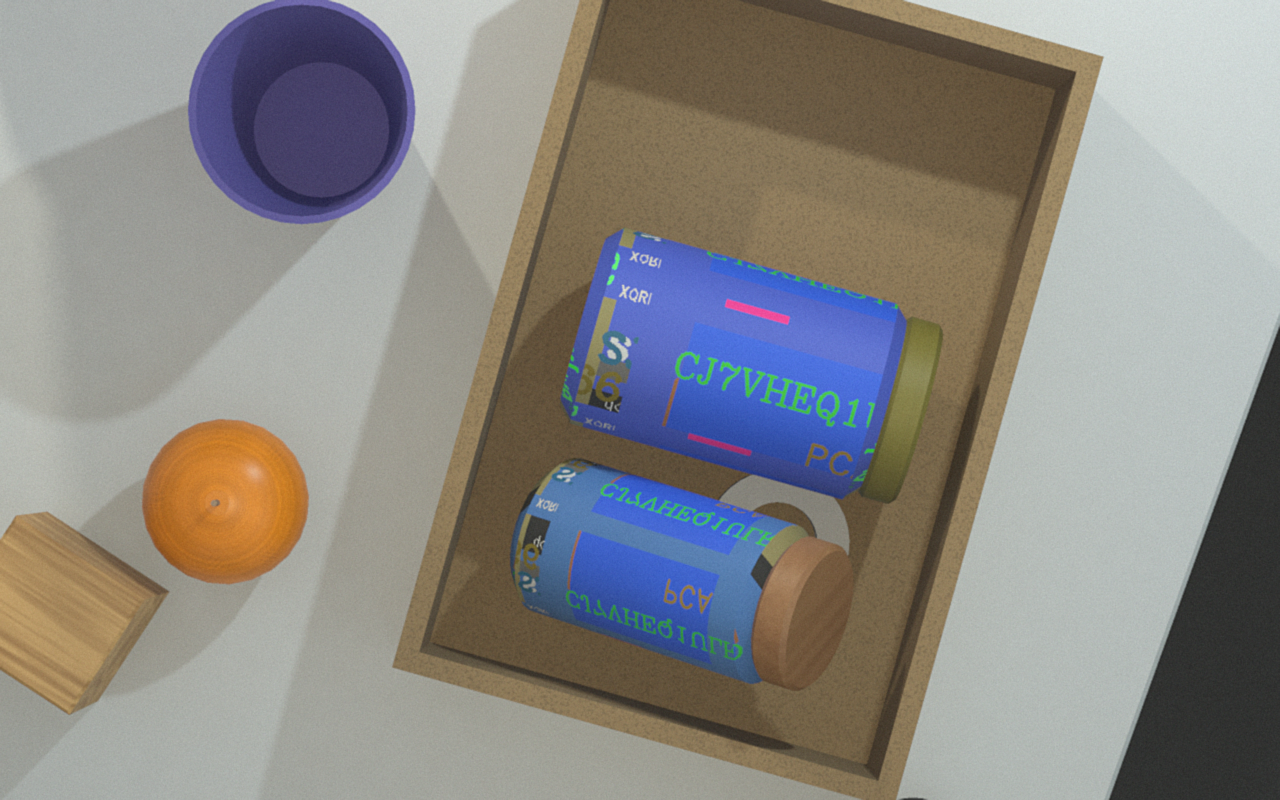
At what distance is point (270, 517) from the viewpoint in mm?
1438

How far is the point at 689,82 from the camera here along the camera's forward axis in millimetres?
1492

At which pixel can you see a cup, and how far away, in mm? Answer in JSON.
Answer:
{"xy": [301, 110], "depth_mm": 1491}

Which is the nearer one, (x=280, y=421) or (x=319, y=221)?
(x=319, y=221)

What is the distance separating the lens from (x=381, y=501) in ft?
4.898

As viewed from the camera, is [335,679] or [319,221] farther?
[335,679]

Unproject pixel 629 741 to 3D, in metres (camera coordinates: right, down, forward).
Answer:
(-0.004, 0.138, 1.492)

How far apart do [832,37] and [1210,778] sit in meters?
0.811

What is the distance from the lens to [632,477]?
1.442 meters

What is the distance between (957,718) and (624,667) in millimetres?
136

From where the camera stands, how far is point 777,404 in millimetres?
1412

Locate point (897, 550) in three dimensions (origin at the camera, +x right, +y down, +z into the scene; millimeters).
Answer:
(104, 61, 1490)

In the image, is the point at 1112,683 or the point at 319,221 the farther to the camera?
the point at 1112,683

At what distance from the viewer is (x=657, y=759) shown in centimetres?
149.2

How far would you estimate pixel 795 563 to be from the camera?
4.567 ft

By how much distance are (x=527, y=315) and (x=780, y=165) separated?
11.9 cm

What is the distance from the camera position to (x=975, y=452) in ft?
4.653

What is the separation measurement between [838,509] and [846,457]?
5.7 cm

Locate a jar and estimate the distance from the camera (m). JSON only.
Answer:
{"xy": [681, 574], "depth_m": 1.401}
